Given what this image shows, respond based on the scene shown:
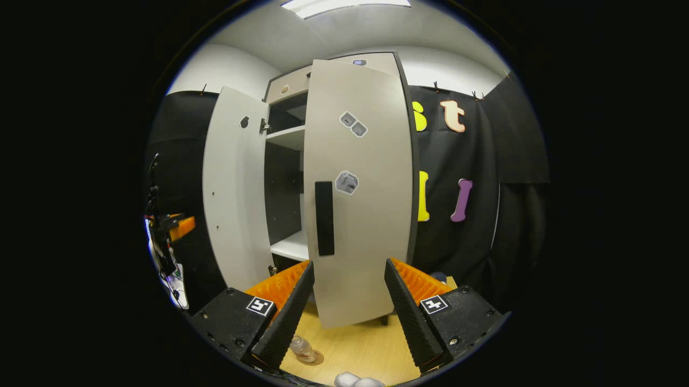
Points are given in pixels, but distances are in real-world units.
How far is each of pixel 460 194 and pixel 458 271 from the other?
66.3 centimetres

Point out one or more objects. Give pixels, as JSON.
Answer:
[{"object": "round coaster", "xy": [315, 358]}]

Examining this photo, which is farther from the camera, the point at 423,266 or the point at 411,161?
the point at 423,266

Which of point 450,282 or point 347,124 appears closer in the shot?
point 347,124

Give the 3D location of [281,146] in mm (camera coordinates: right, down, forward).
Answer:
(-277, -297, 624)

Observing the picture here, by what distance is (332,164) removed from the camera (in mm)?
316

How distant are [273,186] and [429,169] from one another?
2.782 feet

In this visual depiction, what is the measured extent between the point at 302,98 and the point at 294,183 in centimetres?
45.5

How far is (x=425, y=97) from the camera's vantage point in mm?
746

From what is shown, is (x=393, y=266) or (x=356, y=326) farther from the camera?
(x=356, y=326)

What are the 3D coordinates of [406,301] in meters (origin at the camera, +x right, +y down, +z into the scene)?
(0.040, 0.070, 0.081)

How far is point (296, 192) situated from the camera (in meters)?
0.767

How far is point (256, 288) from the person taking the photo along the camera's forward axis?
3.45 inches

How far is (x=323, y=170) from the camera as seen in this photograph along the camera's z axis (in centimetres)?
31.1

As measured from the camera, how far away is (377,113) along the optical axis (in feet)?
1.065

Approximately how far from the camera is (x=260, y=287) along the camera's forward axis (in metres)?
0.091

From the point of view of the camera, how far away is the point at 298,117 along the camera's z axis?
2.183 ft

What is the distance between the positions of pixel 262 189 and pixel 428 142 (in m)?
0.945
